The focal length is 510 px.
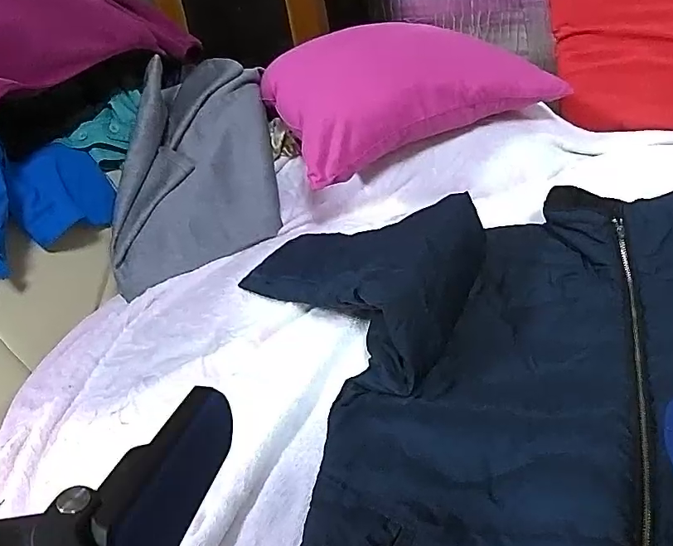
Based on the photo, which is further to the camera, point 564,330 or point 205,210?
point 205,210

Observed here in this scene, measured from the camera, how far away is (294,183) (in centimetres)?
78.6

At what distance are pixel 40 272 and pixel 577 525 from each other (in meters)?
0.65

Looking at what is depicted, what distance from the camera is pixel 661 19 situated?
74.4 cm

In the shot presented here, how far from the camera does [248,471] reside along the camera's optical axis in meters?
0.39

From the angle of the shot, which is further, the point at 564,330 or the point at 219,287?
the point at 219,287

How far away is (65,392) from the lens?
533 millimetres

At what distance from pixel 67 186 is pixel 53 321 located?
0.584 feet

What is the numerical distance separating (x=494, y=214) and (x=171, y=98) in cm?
58.4

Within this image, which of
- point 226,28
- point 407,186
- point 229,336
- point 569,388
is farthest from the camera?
point 226,28

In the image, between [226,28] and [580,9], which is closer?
[580,9]

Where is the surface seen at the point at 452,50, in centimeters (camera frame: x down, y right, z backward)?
(-31.5, 15.5, -65.8)

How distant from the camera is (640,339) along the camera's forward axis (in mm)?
373

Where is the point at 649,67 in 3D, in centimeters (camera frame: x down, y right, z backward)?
(-38.2, 56.1, -74.9)

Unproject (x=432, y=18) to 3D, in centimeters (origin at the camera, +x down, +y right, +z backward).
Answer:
(-57.8, 19.8, -103.9)

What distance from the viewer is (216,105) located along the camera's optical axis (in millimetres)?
788

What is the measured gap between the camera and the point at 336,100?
0.63 metres

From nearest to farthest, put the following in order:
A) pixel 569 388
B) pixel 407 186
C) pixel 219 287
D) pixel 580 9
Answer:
pixel 569 388, pixel 219 287, pixel 407 186, pixel 580 9

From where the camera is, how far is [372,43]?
2.232 feet

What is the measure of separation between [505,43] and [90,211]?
913 millimetres

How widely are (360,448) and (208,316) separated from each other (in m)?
0.29

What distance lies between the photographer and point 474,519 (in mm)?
295

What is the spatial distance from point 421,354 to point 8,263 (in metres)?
0.51
